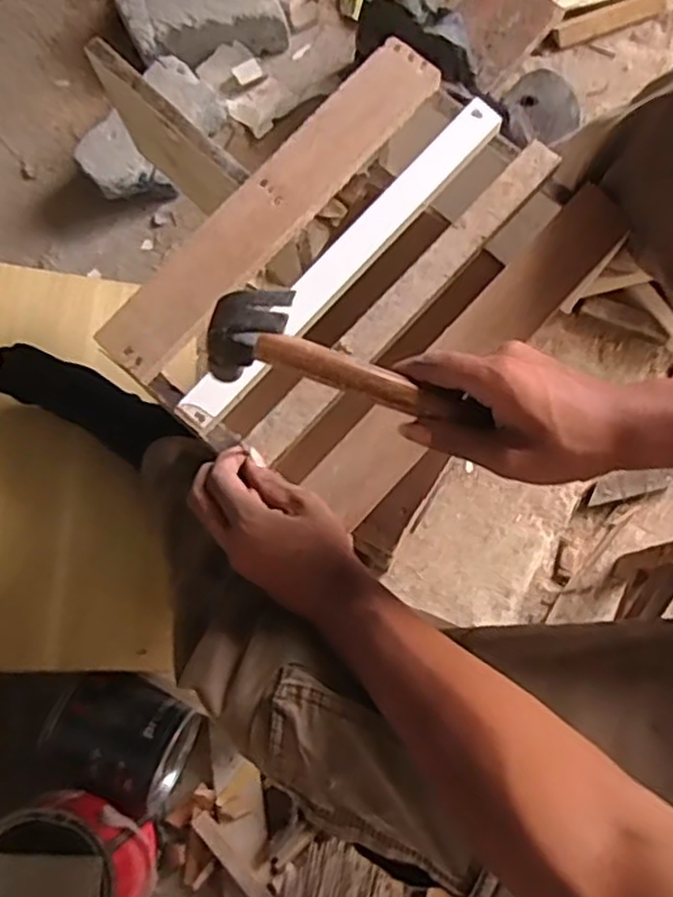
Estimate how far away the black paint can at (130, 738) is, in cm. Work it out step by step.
Edge pixels: (52, 708), (200, 780)
Physical span ≈ 17.8 cm
Span in the image = √((200 − 52)² + (780 − 708)²) = 165 px
Focal length ≈ 740 px
Distance from the camera = focal length × physical span ÷ span in the image = 740 × 17.8 ÷ 165 = 79.8 cm
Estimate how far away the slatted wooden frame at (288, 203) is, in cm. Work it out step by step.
Edge pixels: (543, 147), (297, 479)
Physical span ≈ 31.8 cm
Span in the image = √((543 − 297)² + (479 − 147)²) = 413 px
Distance from the camera = focal length × physical span ÷ span in the image = 740 × 31.8 ÷ 413 = 57.0 cm
